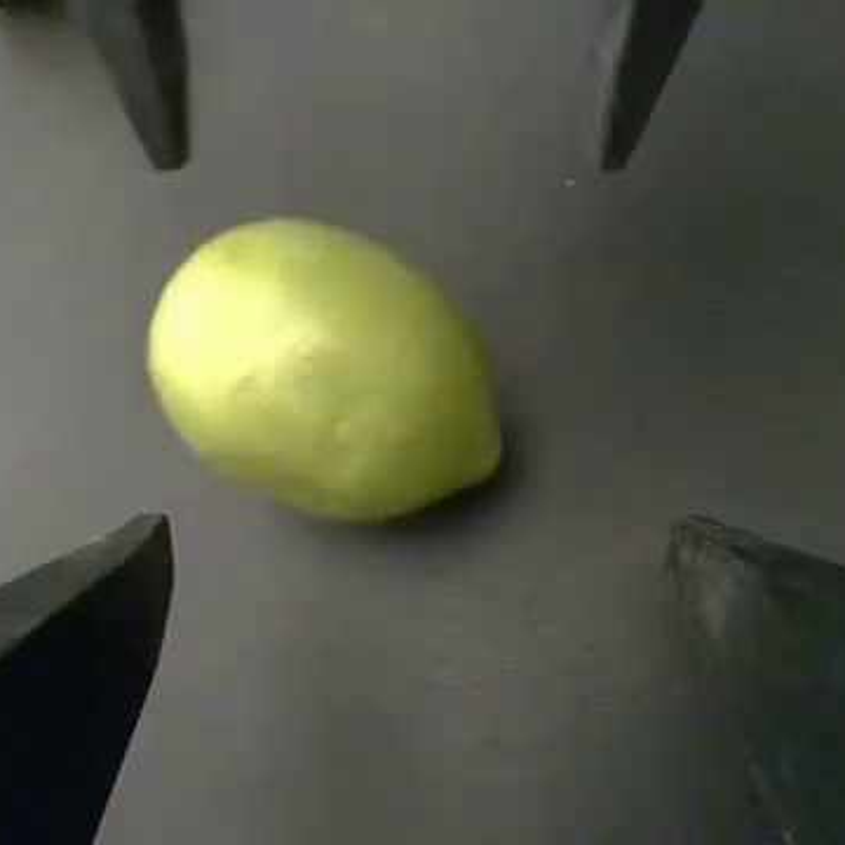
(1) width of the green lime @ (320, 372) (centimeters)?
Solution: Approximately 4.5 centimeters.
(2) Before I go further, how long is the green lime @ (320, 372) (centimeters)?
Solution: Somewhere around 6.4 centimeters.
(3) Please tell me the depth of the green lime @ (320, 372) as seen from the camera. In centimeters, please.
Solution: The camera is 11.7 centimeters from the green lime @ (320, 372).
